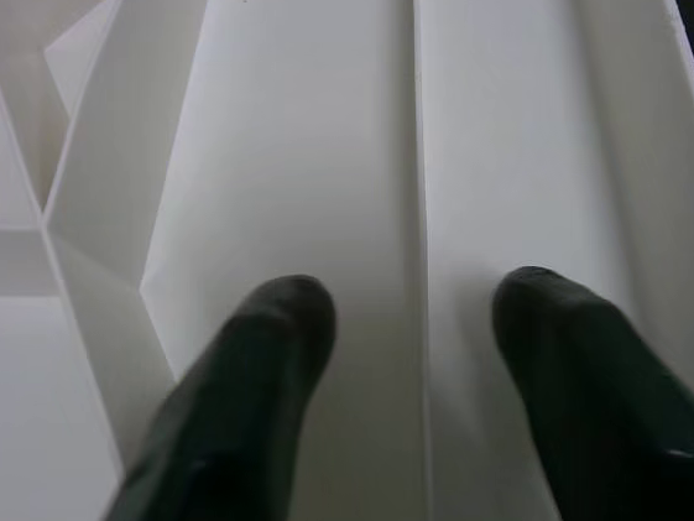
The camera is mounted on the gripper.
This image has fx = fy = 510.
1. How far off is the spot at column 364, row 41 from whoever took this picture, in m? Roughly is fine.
0.16 metres
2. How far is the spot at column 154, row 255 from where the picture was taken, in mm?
138 millimetres
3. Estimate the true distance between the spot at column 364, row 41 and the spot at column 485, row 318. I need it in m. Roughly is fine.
0.10 metres
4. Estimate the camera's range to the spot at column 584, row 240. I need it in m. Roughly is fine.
0.12 metres
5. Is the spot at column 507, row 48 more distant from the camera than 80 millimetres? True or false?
true
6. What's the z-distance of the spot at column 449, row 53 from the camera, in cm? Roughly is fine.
15 centimetres
